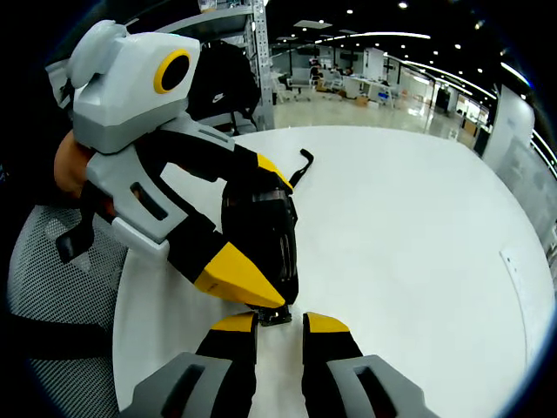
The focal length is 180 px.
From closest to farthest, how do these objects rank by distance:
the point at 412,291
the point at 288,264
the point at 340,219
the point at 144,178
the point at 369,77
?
the point at 144,178
the point at 288,264
the point at 412,291
the point at 340,219
the point at 369,77

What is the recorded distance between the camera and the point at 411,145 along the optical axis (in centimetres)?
34.5

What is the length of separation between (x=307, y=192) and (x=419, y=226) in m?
0.156

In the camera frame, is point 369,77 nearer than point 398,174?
No

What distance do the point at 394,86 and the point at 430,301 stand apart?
17.716 feet

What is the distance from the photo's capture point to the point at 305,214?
8.28 inches

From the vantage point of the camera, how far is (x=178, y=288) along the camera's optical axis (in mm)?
159

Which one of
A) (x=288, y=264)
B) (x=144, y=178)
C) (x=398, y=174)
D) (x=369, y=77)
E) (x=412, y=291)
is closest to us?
(x=144, y=178)

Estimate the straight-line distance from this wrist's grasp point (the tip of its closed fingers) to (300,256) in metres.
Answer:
0.060

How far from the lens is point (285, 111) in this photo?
2.886 meters

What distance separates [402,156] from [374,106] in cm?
404.1

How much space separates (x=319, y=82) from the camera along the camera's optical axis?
3.484 m

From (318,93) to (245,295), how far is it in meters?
4.753

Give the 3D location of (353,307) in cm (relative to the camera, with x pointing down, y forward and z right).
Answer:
(7.4, 13.9, 6.3)

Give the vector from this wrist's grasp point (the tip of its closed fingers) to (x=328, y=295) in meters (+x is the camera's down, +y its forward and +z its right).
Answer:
(0.002, 0.023, 0.038)

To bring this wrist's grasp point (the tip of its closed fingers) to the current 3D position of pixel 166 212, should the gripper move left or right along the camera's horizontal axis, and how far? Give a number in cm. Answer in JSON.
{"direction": "left", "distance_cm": 5.8}

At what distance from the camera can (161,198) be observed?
0.077 metres

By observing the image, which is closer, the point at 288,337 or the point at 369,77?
the point at 288,337

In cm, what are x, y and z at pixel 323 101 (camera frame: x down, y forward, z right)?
(-259.2, 326.9, 91.8)

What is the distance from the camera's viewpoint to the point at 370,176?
0.836 feet

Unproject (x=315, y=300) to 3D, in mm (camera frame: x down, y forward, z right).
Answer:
(68, 147, 30)

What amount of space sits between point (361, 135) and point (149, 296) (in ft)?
1.580

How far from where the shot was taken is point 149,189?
7.4 cm

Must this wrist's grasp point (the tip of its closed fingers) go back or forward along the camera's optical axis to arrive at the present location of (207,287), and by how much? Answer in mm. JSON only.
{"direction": "back", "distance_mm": 43}

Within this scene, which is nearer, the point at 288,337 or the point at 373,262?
the point at 288,337

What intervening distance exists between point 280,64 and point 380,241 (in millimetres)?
5458

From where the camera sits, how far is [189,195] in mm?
266
